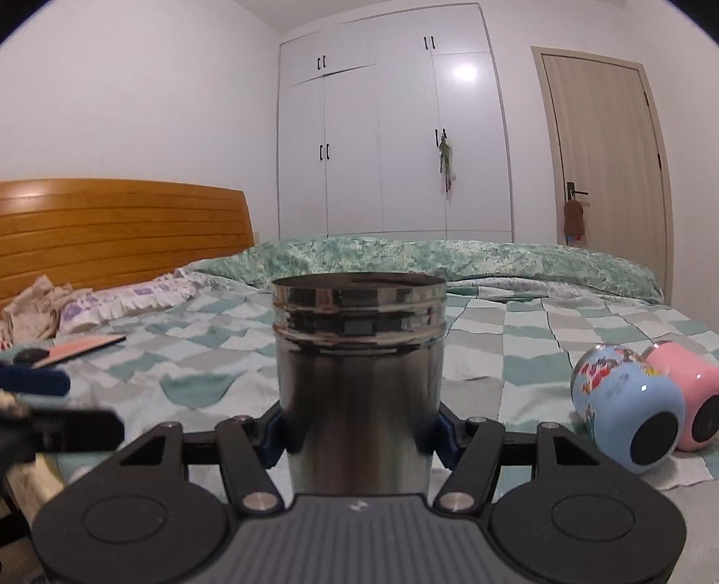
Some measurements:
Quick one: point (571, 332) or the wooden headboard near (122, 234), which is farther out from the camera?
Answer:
The wooden headboard near (122, 234).
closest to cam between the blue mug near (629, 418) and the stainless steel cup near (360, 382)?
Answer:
The stainless steel cup.
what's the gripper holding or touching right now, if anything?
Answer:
a shiny metal cup
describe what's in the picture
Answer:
A black gripper has a shiny metal cup between its fingers in front of a bed with checked bedding, with a blue cup and a pink cup lying on their sides to the right and white cabinets and a door behind.
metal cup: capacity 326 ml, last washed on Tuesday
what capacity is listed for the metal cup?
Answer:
326 ml
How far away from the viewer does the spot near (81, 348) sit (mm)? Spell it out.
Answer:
Five hundred thirty-three millimetres.
